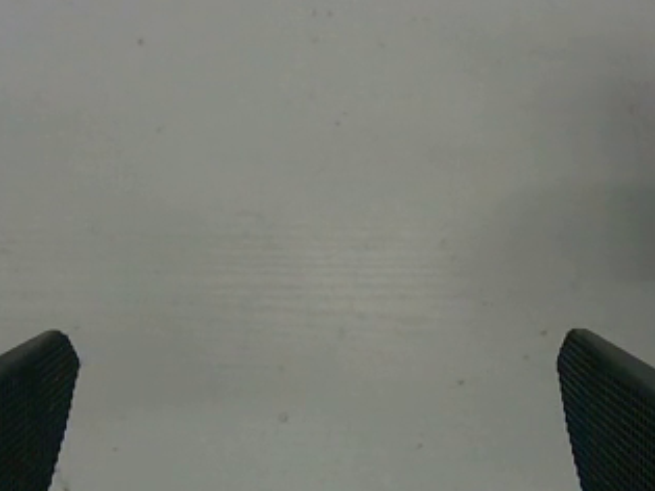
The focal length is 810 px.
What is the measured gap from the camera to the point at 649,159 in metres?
0.43

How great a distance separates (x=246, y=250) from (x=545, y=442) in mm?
170

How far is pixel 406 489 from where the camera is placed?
37.0 centimetres

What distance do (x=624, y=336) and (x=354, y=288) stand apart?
0.14 metres

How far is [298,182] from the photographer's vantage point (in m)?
0.39

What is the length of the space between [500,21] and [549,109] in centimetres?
5.4

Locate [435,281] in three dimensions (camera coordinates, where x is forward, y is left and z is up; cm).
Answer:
(39.3, -5.3, -1.8)

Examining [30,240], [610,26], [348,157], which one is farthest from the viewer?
[610,26]

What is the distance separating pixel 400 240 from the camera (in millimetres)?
394

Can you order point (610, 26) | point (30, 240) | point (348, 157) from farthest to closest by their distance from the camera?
point (610, 26) > point (348, 157) > point (30, 240)

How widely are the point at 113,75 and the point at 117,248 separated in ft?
0.27

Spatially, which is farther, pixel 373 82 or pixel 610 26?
pixel 610 26

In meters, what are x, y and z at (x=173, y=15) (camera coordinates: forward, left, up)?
(0.398, 0.075, 0.112)

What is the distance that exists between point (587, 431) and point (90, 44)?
32.5 cm

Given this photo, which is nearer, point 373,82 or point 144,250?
point 144,250

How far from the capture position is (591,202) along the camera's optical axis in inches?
16.40

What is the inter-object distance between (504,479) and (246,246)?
164mm

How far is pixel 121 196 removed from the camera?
375 mm

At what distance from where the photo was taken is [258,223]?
0.38 m

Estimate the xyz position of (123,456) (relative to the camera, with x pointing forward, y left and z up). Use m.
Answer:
(0.352, 0.088, -0.091)

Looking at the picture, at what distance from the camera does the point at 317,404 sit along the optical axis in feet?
1.22

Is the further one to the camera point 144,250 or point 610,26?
point 610,26

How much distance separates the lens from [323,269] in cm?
38.4
